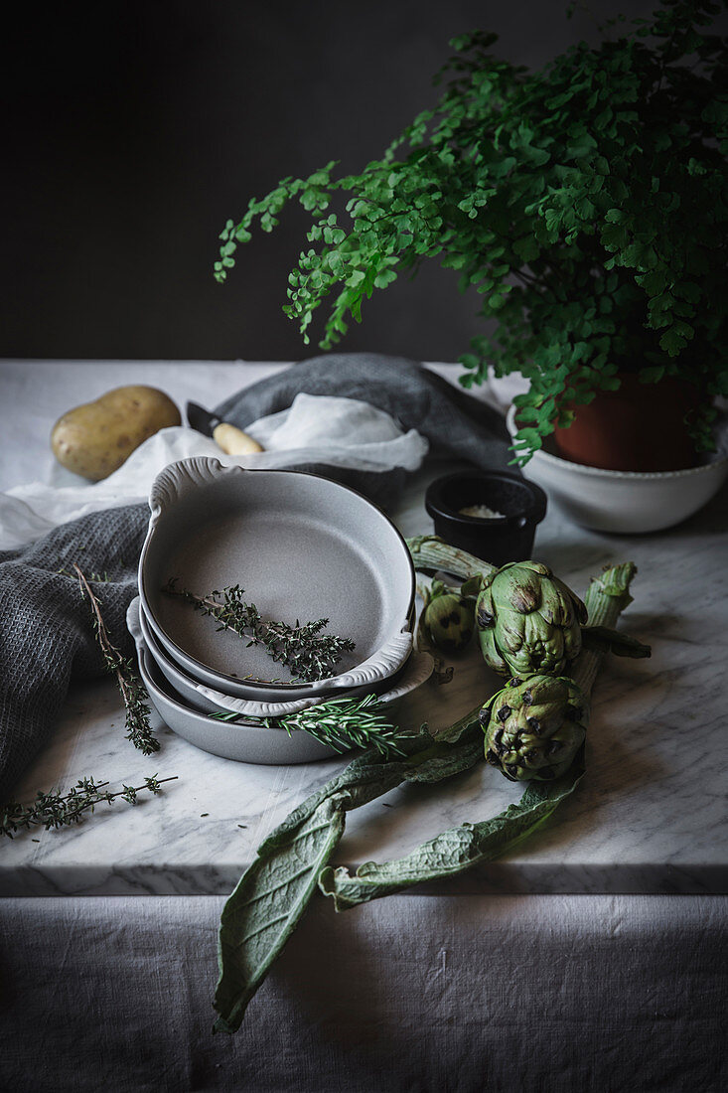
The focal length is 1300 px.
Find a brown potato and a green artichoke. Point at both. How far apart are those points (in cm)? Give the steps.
Brown potato: at (110, 429), depth ≈ 106.1 cm
Green artichoke: at (534, 727), depth ≈ 69.6 cm
Gap in the image plane ≈ 35.3 cm
Depth gap = 106.1 − 69.6 = 36.5 cm
Distance = √(gap in the image plane² + depth gap²) = √(35.3² + 36.5²) = 50.8 cm
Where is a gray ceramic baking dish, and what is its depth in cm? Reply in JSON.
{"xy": [251, 734], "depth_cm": 72.2}
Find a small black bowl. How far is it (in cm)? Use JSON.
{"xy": [489, 529], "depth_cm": 86.3}
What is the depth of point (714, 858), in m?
0.690
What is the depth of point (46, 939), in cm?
69.2
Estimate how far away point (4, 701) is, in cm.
73.4
